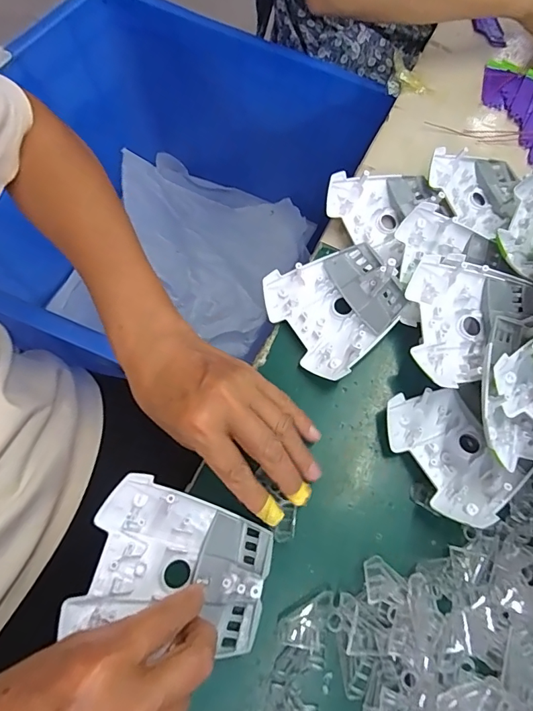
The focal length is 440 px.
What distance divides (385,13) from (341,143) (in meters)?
0.241

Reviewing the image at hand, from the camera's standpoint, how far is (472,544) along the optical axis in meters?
0.300

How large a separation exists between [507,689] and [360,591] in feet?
0.318

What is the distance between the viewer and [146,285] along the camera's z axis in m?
0.336

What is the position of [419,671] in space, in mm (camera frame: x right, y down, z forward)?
(93, 185, 271)

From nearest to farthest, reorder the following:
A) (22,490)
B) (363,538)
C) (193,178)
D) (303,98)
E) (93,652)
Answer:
(93,652)
(363,538)
(22,490)
(303,98)
(193,178)

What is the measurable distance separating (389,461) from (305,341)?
0.376 feet

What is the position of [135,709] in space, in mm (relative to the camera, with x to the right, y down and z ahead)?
(-53, 151, 222)

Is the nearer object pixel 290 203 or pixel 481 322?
pixel 481 322

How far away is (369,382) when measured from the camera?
354 mm

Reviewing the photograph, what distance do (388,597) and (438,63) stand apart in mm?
568

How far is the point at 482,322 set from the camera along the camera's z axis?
0.338 m

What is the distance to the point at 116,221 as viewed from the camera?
351 millimetres

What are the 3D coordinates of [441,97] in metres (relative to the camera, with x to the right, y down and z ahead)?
(0.209, -0.309, 0.467)

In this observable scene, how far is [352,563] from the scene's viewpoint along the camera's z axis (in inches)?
12.35

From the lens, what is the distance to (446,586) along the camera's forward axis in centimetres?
29.5

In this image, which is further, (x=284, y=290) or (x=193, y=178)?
(x=193, y=178)

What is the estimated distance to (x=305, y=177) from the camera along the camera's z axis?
780 millimetres

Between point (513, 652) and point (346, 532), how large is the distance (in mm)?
119

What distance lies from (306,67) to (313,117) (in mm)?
88

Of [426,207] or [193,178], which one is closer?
[426,207]

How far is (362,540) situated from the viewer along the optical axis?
12.51 inches

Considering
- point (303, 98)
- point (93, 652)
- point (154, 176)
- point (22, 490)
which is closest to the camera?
point (93, 652)
